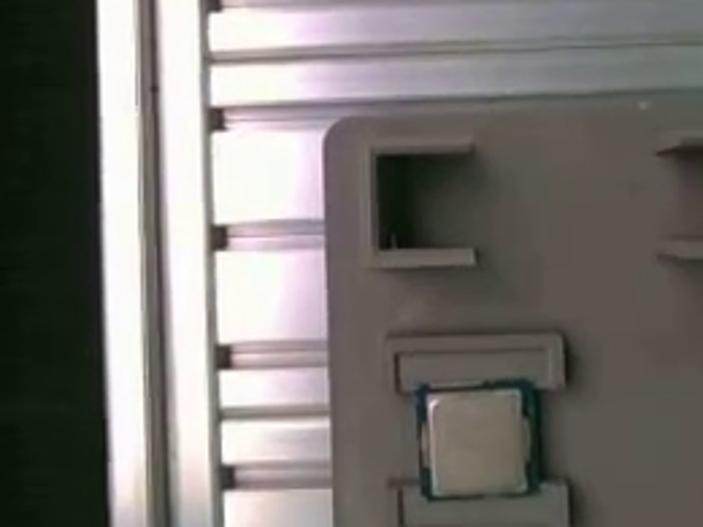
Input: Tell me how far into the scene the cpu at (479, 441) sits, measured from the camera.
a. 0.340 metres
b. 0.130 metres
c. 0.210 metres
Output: a. 0.340 metres
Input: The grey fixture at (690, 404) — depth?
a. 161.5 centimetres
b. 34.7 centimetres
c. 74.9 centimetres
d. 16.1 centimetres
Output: b. 34.7 centimetres
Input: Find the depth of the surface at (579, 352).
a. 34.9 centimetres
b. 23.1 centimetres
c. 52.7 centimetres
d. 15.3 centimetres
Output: a. 34.9 centimetres
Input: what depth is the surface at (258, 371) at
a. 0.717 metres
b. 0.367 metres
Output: b. 0.367 metres
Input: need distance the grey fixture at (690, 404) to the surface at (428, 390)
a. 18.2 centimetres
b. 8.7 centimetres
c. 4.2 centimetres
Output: b. 8.7 centimetres
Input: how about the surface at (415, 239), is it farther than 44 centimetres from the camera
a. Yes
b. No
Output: b. No
